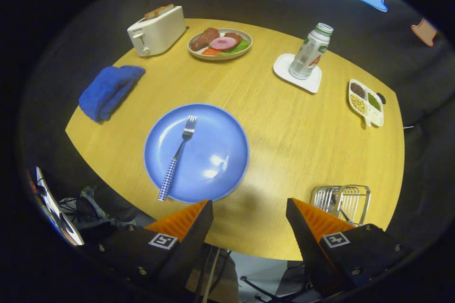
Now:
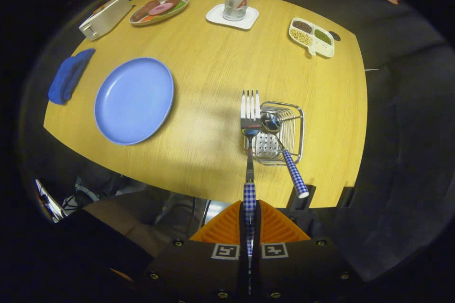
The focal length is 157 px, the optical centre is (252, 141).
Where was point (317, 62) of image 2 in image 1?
[370, 132]
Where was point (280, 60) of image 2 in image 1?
[342, 132]
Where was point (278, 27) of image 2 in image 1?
[338, 91]
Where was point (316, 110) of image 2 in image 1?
[367, 181]
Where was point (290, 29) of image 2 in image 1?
[349, 94]
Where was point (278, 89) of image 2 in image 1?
[340, 162]
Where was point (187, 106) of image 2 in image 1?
[257, 174]
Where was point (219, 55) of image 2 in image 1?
[291, 121]
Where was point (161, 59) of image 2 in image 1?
[231, 112]
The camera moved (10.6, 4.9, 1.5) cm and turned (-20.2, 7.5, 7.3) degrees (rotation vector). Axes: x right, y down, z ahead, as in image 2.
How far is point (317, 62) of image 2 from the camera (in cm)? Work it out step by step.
In image 1: (370, 132)
Lens distortion: too large to triangulate
Estimated depth ≈ 36.0 cm
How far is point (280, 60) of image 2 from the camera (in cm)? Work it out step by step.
In image 1: (342, 132)
Lens distortion: too large to triangulate
Estimated depth ≈ 33.8 cm
